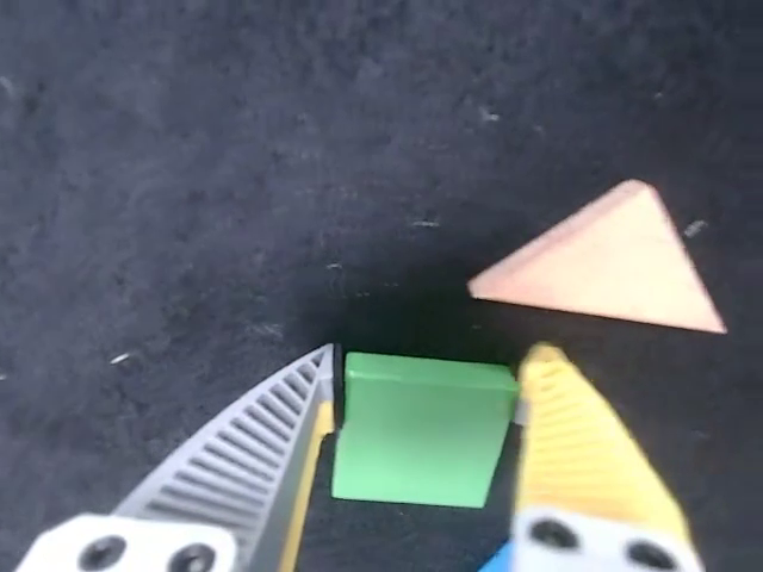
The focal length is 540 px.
What depth does the camera see the tan triangle at? Round it.
=> Around 10 cm
What depth does the camera see the green square at? Round it.
=> Around 11 cm
width of the green square? Round it.
=> Around 3 cm
